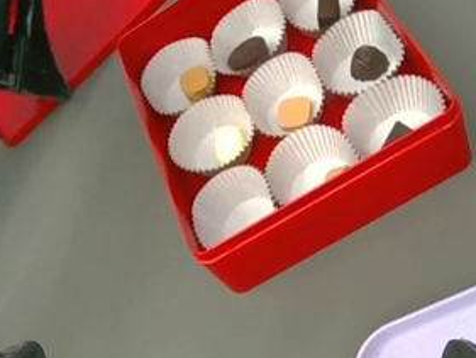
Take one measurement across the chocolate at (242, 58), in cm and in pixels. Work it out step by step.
True span ≈ 3.7 cm
Endpoints: (229, 67), (266, 43)
Apparent span = √((266 - 229)² + (67 - 43)²) = 44 px
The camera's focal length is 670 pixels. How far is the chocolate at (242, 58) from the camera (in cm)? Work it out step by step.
Depth = focal length × true span / apparent span = 670 × 3.7 / 44 = 56.3 cm
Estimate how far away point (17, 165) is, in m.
0.654
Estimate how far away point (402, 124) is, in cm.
46.0
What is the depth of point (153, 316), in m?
0.512
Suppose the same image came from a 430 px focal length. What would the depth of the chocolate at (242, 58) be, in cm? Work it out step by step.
Depth = focal length × true span / apparent span = 430 × 3.7 / 44 = 36.2 cm
